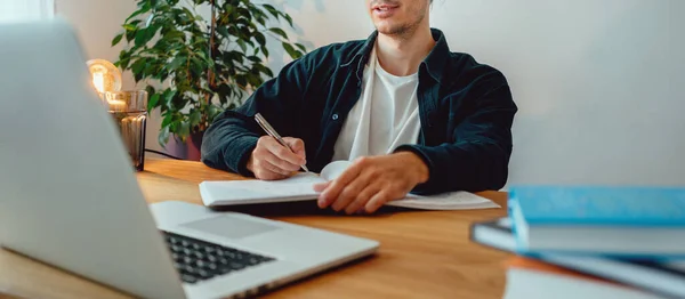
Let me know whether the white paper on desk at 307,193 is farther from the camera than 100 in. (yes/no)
no

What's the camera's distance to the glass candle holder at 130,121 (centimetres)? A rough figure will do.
150 cm

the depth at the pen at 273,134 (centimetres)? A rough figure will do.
144 cm

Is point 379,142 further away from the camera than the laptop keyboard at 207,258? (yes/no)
yes

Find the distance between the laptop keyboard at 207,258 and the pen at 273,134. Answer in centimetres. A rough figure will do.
47 cm

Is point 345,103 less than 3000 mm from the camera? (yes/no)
yes

